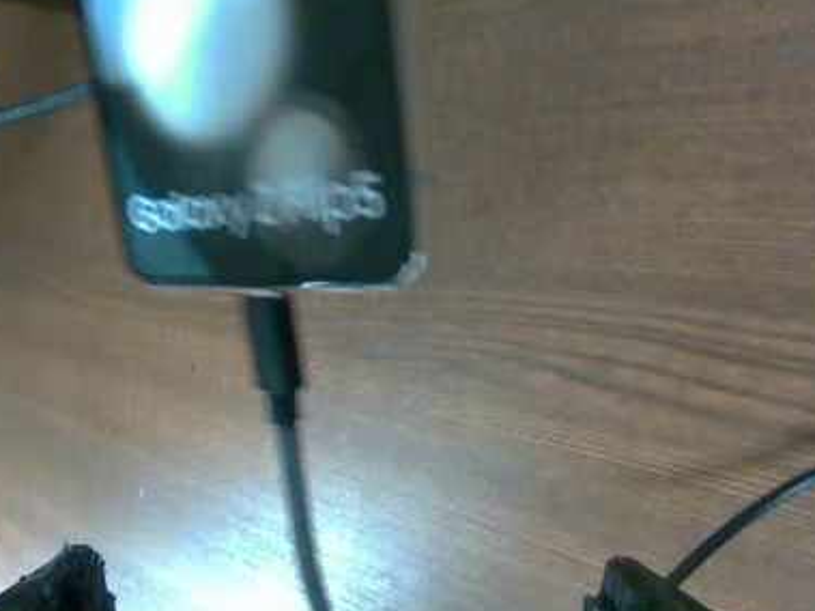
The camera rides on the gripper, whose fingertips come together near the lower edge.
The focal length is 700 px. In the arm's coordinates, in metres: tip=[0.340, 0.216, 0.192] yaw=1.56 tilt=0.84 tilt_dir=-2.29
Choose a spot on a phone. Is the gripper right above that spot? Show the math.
Phone: pixel (241, 44)
Where the gripper would land: (727, 466)
Offset right in the image: about -0.016 m
Offset up in the image: about 0.079 m
Image right, in the arm's axes = (cos(yaw), sin(yaw)) = (cos(1.56), sin(1.56)) = (0.011, 1.000)
Image up, in the arm's axes = (-sin(yaw), cos(yaw)) = (-1.000, 0.011)
Move = offset right * image right + offset up * image up = -0.016 * (0.011, 1.000) + 0.079 * (-1.000, 0.011) = (-0.079, -0.015) m
New position = tip + move = (0.340, 0.216) + (-0.079, -0.015) = (0.261, 0.201) m
Distance to move = sqrt((-0.079)^2 + (-0.015)^2) = 0.080 m
Lined up (within 0.02 m)? 0.080 >= 0.02, so no
